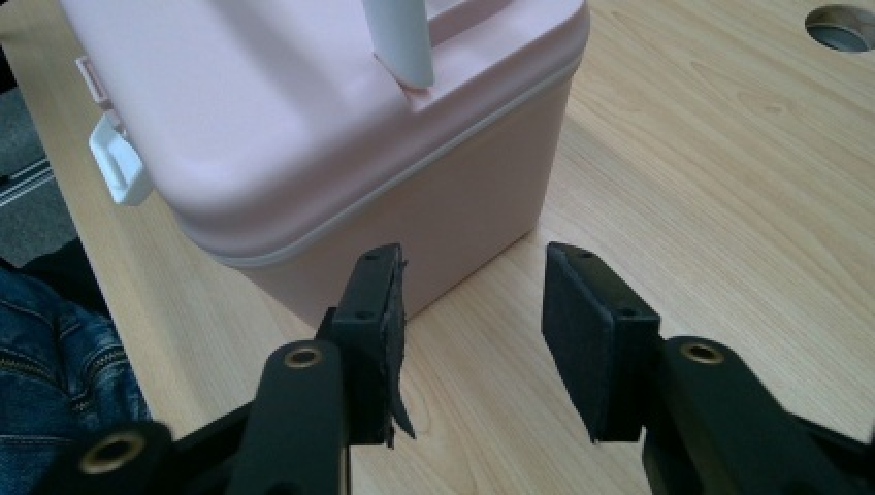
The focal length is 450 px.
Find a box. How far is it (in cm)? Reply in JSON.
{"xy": [310, 159], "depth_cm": 12.1}
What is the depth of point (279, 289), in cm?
16.0
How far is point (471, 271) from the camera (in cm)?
25.6
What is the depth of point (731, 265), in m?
0.251
